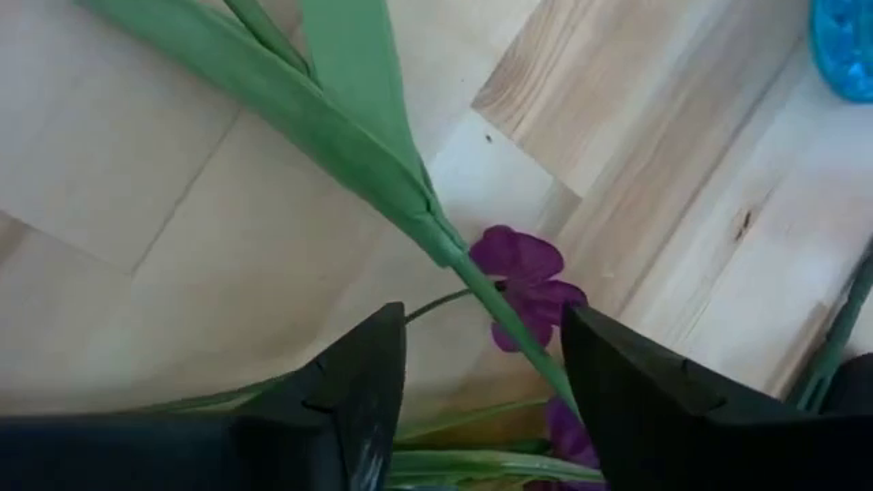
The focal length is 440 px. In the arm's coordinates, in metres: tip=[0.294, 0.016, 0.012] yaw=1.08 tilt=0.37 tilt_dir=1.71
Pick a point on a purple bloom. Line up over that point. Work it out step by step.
Purple bloom: at (525, 278)
Spot straight below the gripper: (460, 303)
Error right in the picture: about 0.019 m
Error up in the picture: about 0.007 m
Picture right, in the arm's axes = (cos(yaw), sin(yaw)) = (cos(1.08), sin(1.08)) = (0.471, 0.882)
Picture up, in the arm's axes = (-sin(yaw), cos(yaw)) = (-0.882, 0.471)
Move = error right * picture right + error up * picture up = 0.019 * (0.471, 0.882) + 0.007 * (-0.882, 0.471) = (0.003, 0.020) m
New position = tip + move = (0.294, 0.016) + (0.003, 0.020) = (0.297, 0.036) m
Distance to move = sqrt(0.003^2 + 0.020^2) = 0.02022 m
Already lined up (within 0.02 m)? 0.02022 >= 0.02, so no
